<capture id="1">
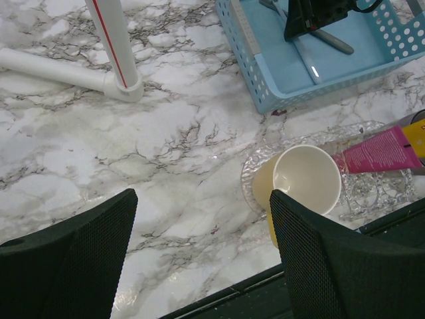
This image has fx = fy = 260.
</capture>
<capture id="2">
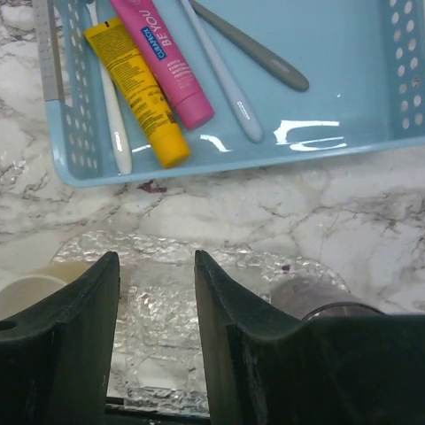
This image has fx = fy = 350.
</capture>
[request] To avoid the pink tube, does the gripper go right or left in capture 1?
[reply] left
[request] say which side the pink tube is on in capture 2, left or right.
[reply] left
